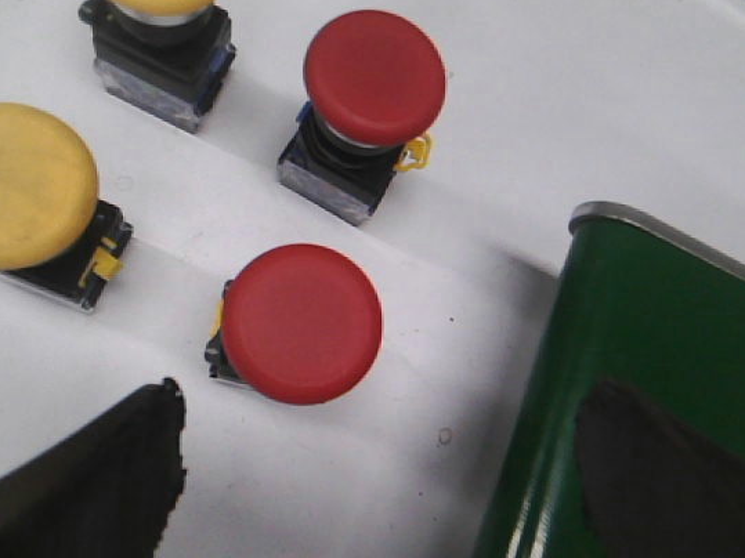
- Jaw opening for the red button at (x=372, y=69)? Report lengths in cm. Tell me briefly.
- About 3.8 cm, judging by the image.
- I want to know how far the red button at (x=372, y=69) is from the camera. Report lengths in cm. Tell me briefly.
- Depth: 17.8 cm.
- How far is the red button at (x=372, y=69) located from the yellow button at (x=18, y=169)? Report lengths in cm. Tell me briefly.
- roughly 8.7 cm
